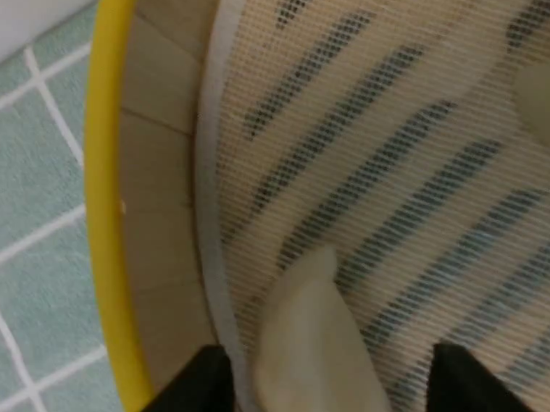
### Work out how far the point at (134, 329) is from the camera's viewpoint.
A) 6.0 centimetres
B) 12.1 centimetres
B

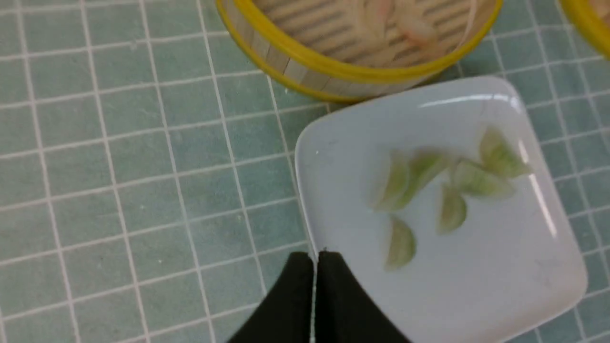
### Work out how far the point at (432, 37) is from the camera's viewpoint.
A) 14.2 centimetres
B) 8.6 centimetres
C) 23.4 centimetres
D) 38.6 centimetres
D

